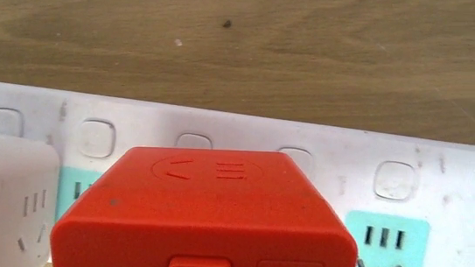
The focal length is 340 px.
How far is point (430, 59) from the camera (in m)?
0.162
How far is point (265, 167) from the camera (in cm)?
10.1
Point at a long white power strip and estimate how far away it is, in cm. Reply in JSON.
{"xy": [401, 192], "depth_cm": 13.9}
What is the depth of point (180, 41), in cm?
17.0
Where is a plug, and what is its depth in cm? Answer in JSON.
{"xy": [204, 258], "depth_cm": 6.5}
